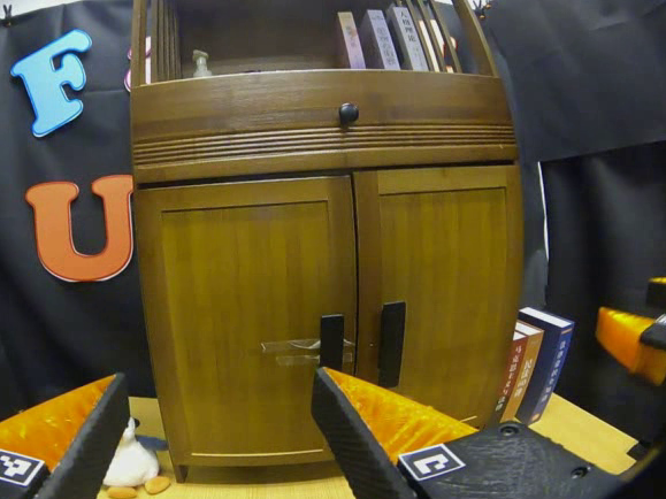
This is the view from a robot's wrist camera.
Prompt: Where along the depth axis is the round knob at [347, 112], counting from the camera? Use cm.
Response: 40.6 cm

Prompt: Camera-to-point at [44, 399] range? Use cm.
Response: 75.5 cm

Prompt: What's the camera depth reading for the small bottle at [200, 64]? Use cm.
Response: 67.3 cm

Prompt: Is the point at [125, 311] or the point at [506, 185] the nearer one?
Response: the point at [506, 185]

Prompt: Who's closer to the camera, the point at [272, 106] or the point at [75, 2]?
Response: the point at [272, 106]

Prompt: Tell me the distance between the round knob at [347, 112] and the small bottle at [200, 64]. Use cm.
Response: 48.5 cm

